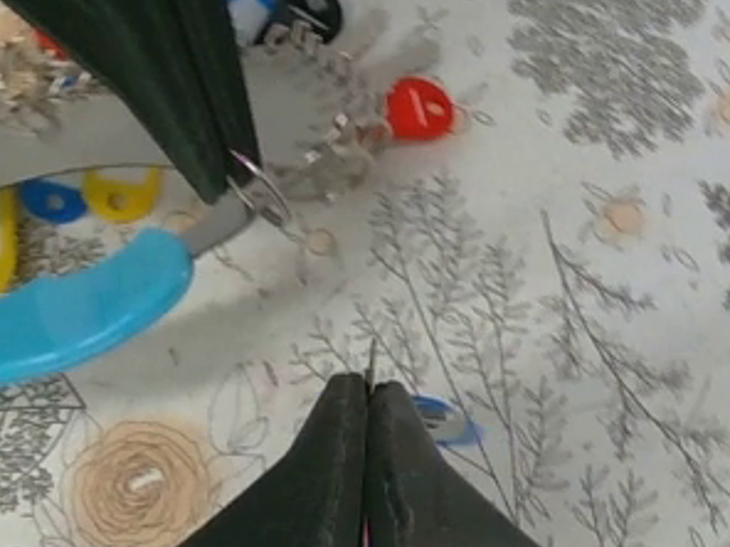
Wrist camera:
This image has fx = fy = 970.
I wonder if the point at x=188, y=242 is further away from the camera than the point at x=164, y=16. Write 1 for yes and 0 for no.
1
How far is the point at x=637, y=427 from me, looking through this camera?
10.8 in
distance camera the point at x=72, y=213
11.4 in
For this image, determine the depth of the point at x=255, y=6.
12.1 in
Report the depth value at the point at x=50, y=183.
11.5 in
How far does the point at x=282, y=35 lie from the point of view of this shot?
11.9 in
